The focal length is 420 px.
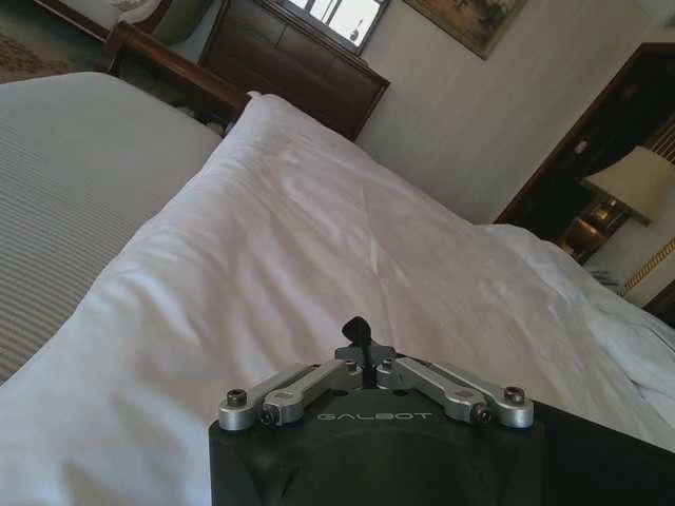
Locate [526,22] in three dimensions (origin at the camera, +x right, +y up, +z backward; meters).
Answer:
(1.393, 1.759, -3.069)

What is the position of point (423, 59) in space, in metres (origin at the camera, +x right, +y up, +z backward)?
(0.640, 1.523, -3.162)

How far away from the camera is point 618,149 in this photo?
10.792ft

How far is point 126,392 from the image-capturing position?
274 mm

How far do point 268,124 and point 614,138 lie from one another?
129.16 inches

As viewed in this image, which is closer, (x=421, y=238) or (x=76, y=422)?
(x=76, y=422)

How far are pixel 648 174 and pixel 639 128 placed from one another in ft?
4.474

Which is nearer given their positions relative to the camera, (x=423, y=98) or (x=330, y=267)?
(x=330, y=267)

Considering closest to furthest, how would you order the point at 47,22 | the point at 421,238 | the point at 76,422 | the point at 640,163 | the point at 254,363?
1. the point at 76,422
2. the point at 254,363
3. the point at 421,238
4. the point at 640,163
5. the point at 47,22

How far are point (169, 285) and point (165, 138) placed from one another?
850 millimetres

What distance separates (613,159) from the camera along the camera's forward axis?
3319 millimetres

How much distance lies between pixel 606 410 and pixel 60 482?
86.1 centimetres

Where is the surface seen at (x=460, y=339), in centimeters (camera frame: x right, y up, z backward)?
(18.7, -12.6, -64.2)

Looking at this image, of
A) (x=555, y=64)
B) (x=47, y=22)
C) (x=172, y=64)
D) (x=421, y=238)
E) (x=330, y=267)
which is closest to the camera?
(x=330, y=267)

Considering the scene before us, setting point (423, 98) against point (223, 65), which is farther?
point (423, 98)

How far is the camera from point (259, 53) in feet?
8.754

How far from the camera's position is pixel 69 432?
0.240 metres

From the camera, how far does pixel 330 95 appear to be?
2807 millimetres

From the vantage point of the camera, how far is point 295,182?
0.841 meters

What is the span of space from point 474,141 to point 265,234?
3271 millimetres

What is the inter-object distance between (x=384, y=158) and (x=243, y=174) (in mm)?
2911

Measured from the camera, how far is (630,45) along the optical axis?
3170 millimetres

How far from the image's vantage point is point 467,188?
364.6cm
